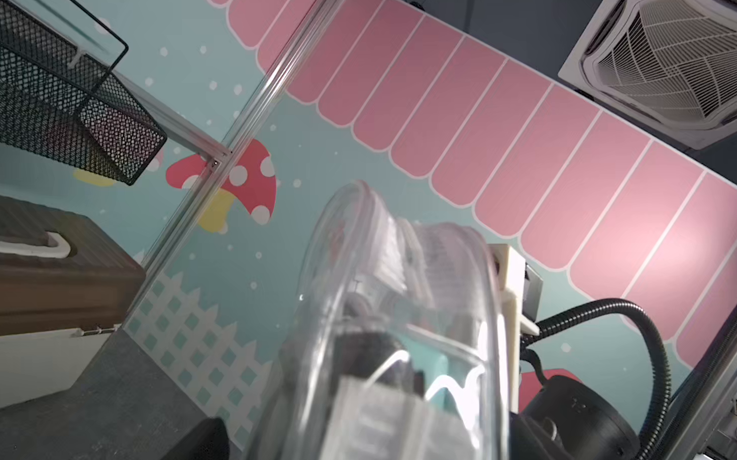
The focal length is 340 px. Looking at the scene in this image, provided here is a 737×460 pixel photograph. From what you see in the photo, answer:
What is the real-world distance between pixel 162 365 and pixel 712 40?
247.8 cm

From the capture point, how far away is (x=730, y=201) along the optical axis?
0.62m

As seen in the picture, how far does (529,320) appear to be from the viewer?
0.606ft

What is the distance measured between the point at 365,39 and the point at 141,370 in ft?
2.72

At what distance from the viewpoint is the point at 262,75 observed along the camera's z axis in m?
0.80

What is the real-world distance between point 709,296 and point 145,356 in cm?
109.4

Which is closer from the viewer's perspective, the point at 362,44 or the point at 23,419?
the point at 23,419

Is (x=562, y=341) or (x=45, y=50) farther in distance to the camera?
(x=562, y=341)

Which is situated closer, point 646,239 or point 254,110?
point 646,239

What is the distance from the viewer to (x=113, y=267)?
480 mm

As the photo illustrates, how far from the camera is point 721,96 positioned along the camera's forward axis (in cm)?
176.4

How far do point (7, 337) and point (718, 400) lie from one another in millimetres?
1041

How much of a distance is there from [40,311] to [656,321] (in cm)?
95.2

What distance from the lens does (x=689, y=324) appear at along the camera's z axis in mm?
601

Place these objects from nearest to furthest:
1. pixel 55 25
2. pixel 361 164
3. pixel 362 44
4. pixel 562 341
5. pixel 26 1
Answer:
1. pixel 26 1
2. pixel 55 25
3. pixel 562 341
4. pixel 361 164
5. pixel 362 44

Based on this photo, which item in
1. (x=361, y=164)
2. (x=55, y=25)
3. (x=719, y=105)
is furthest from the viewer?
(x=719, y=105)

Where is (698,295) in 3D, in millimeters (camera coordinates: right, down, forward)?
(587, 112, 607)

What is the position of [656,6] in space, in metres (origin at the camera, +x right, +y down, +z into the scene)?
(1.353, -0.981, 1.657)

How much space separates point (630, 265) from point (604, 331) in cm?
12.5

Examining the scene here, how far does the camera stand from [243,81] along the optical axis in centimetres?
75.8

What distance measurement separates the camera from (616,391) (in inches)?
23.58

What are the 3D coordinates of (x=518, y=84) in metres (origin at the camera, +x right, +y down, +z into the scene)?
(0.313, -0.284, 0.727)

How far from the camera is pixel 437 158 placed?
72.7cm
